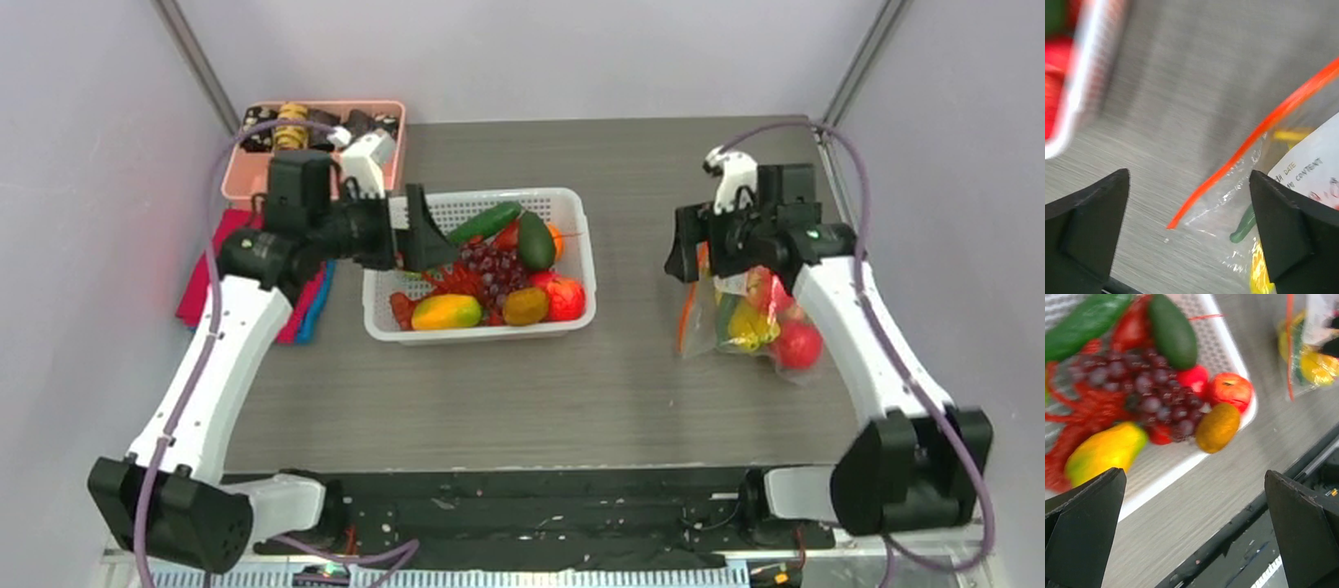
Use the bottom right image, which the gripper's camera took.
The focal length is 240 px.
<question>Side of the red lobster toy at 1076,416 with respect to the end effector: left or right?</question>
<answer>left</answer>
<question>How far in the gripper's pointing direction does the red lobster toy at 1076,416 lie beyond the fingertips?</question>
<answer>0.138 metres</answer>
